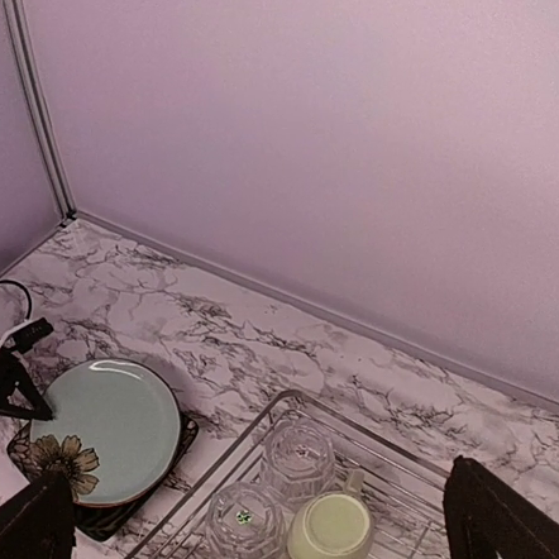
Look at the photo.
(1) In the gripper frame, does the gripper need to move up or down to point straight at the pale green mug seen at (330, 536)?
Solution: It's down.
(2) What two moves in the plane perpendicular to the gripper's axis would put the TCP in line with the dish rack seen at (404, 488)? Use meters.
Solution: Move the gripper 0.18 m to the right and 0.34 m down.
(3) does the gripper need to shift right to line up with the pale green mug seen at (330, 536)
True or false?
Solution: True.
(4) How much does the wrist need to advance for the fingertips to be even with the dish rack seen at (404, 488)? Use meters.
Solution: About 0.23 m.
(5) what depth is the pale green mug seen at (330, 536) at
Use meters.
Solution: Close to 0.31 m.
